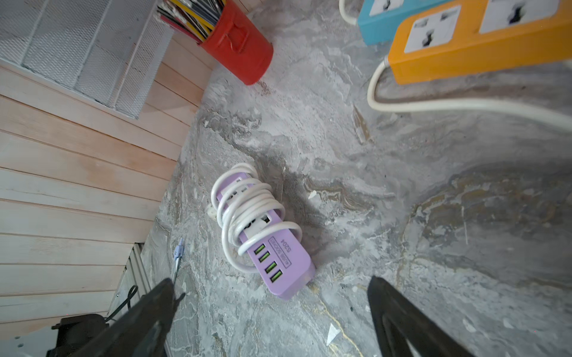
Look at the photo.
If a strip of tape covers one side edge of the picture far enough to hide the blue power strip at (378,26) but not the red pencil cup at (237,45), which edge is it on: right or left? Format: JSON

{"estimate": "right"}

Switching sharp focus from the red pencil cup at (237,45) to the blue power strip at (378,26), should the focus distance move farther or nearer? Format: JSON

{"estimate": "nearer"}

After turning the image a quarter turn clockwise, would the red pencil cup at (237,45) sit above or below the blue power strip at (378,26)? Format: JSON

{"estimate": "above"}

